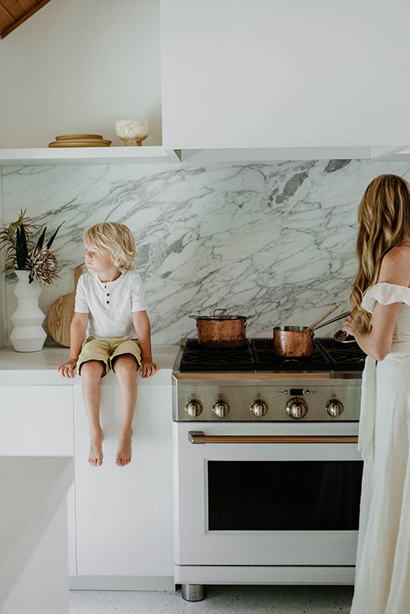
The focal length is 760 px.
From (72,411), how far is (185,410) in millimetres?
446

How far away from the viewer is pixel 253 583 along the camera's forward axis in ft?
8.98

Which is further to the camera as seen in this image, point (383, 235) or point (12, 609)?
point (383, 235)

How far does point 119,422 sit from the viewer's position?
2797 millimetres

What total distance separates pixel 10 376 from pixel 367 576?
144 centimetres

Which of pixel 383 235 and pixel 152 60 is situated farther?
pixel 152 60

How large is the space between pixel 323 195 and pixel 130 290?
3.27 ft

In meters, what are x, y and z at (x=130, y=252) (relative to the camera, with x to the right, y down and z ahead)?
(-0.30, -0.22, 3.01)

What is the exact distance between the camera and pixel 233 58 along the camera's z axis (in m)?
2.80

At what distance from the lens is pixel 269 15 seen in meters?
2.79

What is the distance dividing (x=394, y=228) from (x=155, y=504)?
1334 mm

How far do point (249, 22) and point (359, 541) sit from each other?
1.88 meters

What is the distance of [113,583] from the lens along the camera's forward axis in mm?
2926

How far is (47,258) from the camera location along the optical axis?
10.6 ft

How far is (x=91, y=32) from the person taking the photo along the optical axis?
335cm

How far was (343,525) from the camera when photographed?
2718 millimetres

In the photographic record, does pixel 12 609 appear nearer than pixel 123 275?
Yes

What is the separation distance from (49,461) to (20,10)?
2508 millimetres

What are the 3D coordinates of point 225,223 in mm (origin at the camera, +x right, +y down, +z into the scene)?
(93, -373, 3389)

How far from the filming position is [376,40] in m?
2.77

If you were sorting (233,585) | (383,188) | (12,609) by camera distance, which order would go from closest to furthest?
(12,609) < (383,188) < (233,585)

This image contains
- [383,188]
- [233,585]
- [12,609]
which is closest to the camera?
[12,609]

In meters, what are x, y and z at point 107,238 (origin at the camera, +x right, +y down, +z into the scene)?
(-0.38, -0.27, 2.95)
